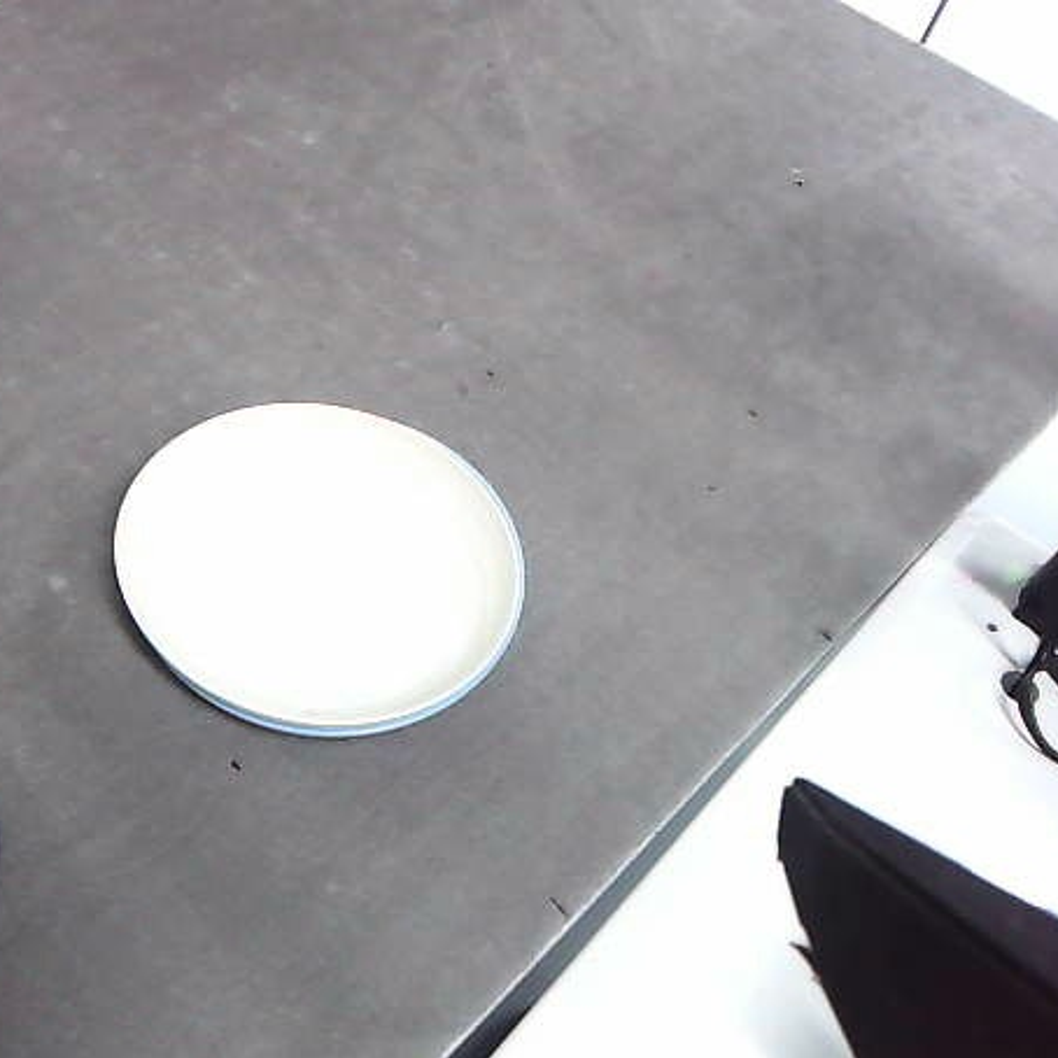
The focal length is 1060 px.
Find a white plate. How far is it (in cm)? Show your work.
Pixel: (318, 567)
Edges: (115, 570), (525, 570)
Size in pixels = 525 - 115 = 410 px
Actual size ≈ 21.1 cm
Distance from the camera = focal length × actual size / size in pixels = 1060 × 21.1 / 410 = 54.6 cm
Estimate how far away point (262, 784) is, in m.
0.487
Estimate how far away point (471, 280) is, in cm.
70.8
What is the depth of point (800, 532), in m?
0.612
